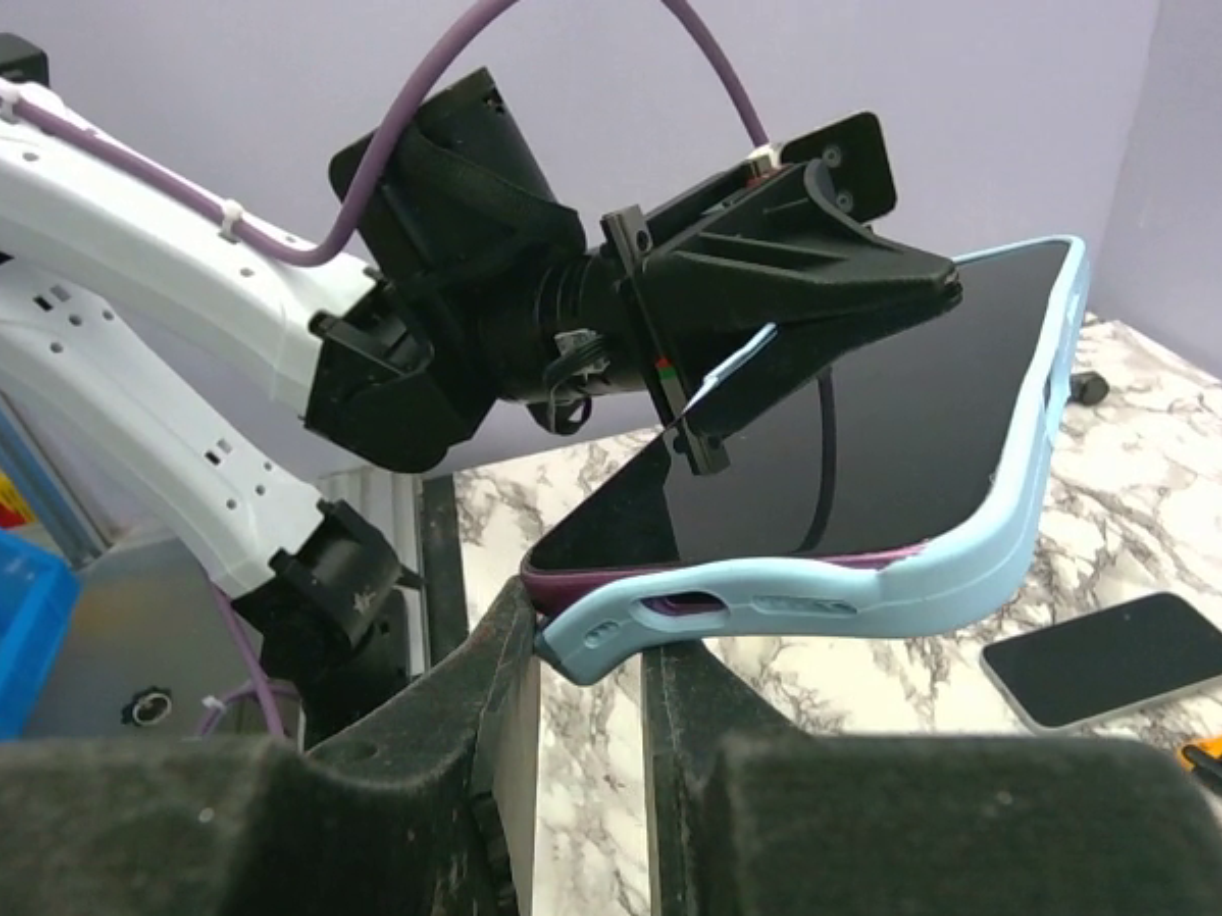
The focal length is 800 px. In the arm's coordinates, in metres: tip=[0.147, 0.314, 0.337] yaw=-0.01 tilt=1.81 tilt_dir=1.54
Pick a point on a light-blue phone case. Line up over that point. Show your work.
Light-blue phone case: at (953, 582)
Spot straight below the gripper: (601, 600)
Error right in the picture ≈ 0.047 m
Error up in the picture ≈ -0.038 m, after correcting for the viewing angle (in raw pixels, the point is above the landing spot)
Picture right, in the arm's axes = (cos(yaw), sin(yaw)) = (cos(-0.01), sin(-0.01)) = (1.000, -0.010)
Picture up, in the arm's axes = (-sin(yaw), cos(yaw)) = (0.010, 1.000)
Move = error right × picture right + error up × picture up = 0.047 × (1.000, -0.010) + (-0.038) × (0.010, 1.000) = (0.047, -0.038) m
Goal = tip + move = (0.147, 0.314) + (0.047, -0.038) = (0.194, 0.276) m
Length of the move = √(0.047² + (-0.038)²) = 0.060 m
Lined up before moving (within 0.02 m)? 0.060 ≥ 0.02, so no
